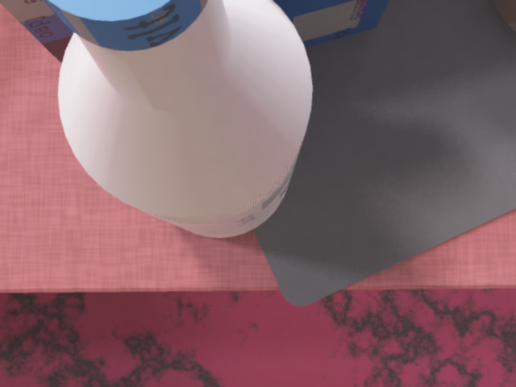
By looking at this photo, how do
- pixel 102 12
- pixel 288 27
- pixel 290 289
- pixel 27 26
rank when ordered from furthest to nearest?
1. pixel 290 289
2. pixel 27 26
3. pixel 288 27
4. pixel 102 12

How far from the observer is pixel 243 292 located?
1250 mm

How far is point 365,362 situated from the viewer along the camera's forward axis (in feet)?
4.064

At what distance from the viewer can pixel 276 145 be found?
8.69 inches

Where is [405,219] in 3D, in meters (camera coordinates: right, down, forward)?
(0.079, 0.014, 0.416)

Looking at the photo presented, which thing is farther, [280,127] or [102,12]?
[280,127]

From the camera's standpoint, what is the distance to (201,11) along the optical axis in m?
0.139

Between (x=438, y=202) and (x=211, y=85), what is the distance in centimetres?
26.2

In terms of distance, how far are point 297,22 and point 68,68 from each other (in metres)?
0.176

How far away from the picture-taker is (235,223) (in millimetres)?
308

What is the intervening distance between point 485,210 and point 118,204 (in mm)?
195

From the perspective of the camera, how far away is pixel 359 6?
1.235 feet

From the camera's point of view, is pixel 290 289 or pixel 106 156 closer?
pixel 106 156

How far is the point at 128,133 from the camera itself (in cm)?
19.5

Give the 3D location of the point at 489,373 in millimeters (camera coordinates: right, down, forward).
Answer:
(365, 284, 1236)

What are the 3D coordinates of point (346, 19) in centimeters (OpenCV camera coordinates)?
(4.4, -8.7, 39.2)

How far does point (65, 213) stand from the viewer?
420 mm

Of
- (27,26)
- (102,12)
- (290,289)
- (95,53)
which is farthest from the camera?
(290,289)

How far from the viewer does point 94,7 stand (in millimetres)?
119

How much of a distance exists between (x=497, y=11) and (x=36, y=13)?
256 mm

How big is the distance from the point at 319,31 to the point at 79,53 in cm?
21.5

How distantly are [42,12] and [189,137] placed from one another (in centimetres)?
11.3

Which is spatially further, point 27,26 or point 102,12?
point 27,26
